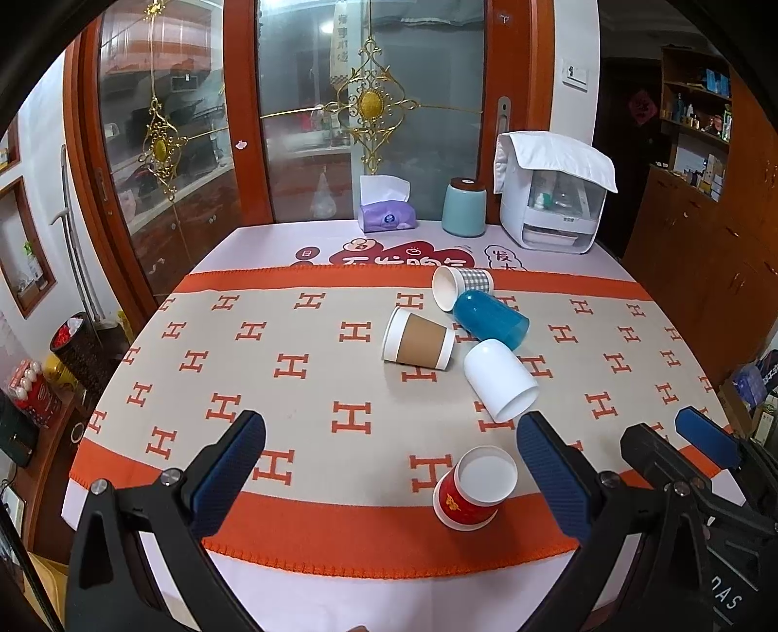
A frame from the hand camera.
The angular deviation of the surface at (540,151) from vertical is 40°.
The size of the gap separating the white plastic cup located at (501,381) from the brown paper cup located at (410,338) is 2 centimetres.
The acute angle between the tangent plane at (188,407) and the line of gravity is 90°.
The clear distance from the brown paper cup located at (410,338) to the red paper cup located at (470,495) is 14 centimetres.
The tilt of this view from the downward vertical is 50°.
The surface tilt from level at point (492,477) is 2°.
